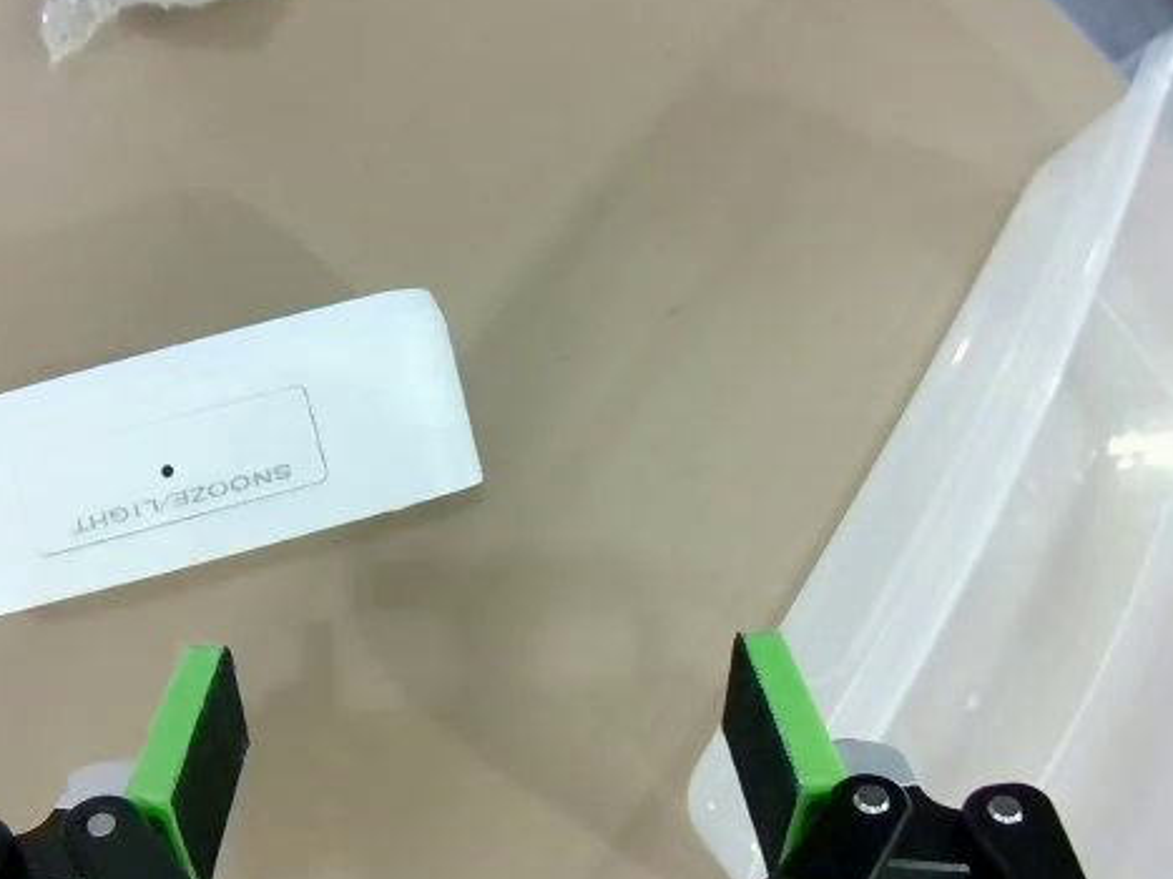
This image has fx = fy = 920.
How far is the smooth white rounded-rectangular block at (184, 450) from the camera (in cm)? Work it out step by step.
True span: about 4.6 cm
Edge pixels: (158, 353), (213, 559)
Apparent span = sqrt((213 - 158)^2 + (559 - 353)^2) = 213 px
Distance = focal length * true span / apparent span = 920 * 4.6 / 213 = 19.9 cm
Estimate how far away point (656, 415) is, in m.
0.280
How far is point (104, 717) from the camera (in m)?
0.241
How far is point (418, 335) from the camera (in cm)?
20.2
